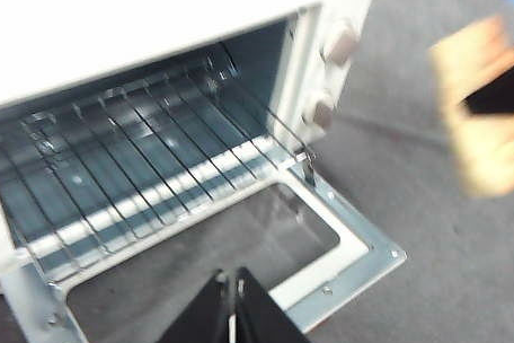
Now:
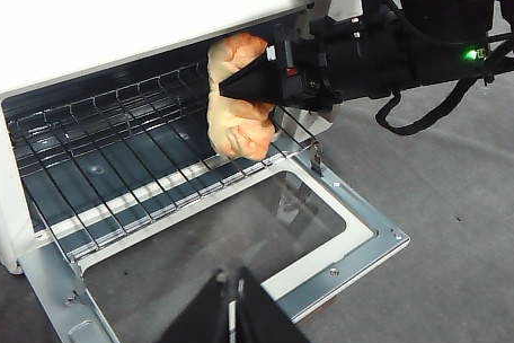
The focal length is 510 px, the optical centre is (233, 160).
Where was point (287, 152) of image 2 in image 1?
[280, 163]
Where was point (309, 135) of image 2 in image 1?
[301, 145]
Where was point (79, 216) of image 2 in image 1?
[60, 232]
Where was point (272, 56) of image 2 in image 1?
moved
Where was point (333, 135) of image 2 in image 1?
[328, 143]
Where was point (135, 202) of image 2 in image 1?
[120, 218]
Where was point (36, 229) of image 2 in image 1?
[17, 246]
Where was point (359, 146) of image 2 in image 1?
[354, 153]
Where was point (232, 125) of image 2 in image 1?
moved
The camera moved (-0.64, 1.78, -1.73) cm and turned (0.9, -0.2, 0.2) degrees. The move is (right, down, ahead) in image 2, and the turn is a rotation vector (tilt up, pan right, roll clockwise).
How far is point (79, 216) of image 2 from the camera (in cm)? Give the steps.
Match in image 1: (60, 232)
Lens distortion: small
Corrected for the turn = (60, 232) rotated by (-0.9, 0.2, -0.2) degrees = (62, 241)
Parallax in y = 241 − 216 = 25 px
Pixels from centre = 241 − 160 = 81 px
Depth = (focal length × move down − pixels from centre × move ahead) ÷ parallax = (510 × 1.78 − 81 × (-1.73)) ÷ 25 = (907.8 − (-140.13)) ÷ 25 = 1047.93 ÷ 25 = 41.9 cm
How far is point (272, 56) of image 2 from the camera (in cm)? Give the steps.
Match in image 1: it moved, so can't triangulate
Estimated depth ≈ 39.7 cm
